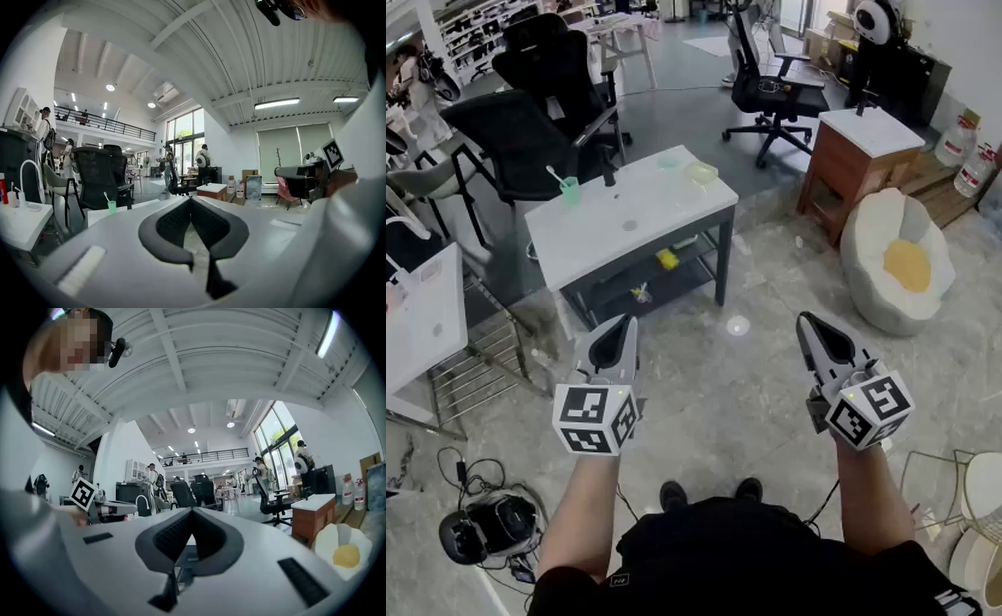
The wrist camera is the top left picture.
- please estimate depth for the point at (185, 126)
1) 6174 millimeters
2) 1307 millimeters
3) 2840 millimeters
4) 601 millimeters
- 1
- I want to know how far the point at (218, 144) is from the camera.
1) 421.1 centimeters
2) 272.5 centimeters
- 1
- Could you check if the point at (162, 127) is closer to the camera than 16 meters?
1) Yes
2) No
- 1
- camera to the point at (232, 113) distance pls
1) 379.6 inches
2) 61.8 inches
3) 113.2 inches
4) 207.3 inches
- 3
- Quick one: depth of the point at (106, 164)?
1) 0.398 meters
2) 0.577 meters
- 2
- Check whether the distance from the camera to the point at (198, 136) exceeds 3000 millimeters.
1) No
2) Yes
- 2
